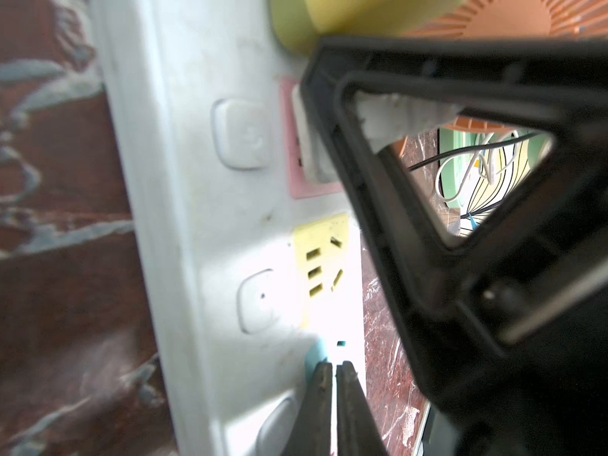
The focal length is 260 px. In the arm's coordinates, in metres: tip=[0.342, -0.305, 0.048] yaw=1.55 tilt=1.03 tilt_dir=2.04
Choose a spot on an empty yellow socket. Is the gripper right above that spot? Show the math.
Empty yellow socket: at (320, 261)
Going straight down, the gripper lands at: (270, 346)
Gap right in the picture ≈ -0.005 m (as if seen from straight overhead; perspective puts the point's pixel right of the landing spot)
Gap up in the picture ≈ 0.040 m
Picture right, in the arm's axes = (cos(yaw), sin(yaw)) = (cos(1.55), sin(1.55)) = (0.021, 1.000)
Picture up, in the arm's axes = (-sin(yaw), cos(yaw)) = (-1.000, 0.021)
Move = gap right · picture right + gap up · picture up = -0.005 · (0.021, 1.000) + 0.040 · (-1.000, 0.021) = (-0.040, -0.004) m
Target = tip + move = (0.342, -0.305) + (-0.040, -0.004) = (0.302, -0.309) m
Length of the move = √((-0.040)² + (-0.004)²) = 0.040 m
Lined up (within 0.02 m)? 0.040 ≥ 0.02, so no
